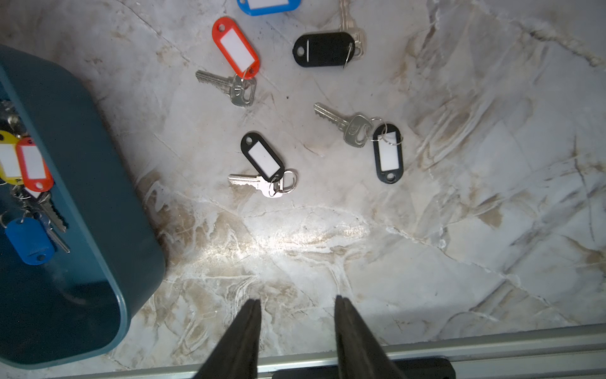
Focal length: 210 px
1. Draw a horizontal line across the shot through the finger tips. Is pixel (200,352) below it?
yes
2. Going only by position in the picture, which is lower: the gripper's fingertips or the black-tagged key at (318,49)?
the gripper's fingertips
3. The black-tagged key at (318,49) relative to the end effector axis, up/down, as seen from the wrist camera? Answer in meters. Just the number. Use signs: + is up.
+0.105
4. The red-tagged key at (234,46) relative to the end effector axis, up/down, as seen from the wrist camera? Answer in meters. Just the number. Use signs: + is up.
+0.107
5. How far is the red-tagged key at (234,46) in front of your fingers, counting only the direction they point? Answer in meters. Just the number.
0.140
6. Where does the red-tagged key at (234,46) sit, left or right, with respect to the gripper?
left
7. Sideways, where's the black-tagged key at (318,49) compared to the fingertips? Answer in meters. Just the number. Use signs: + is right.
+0.014
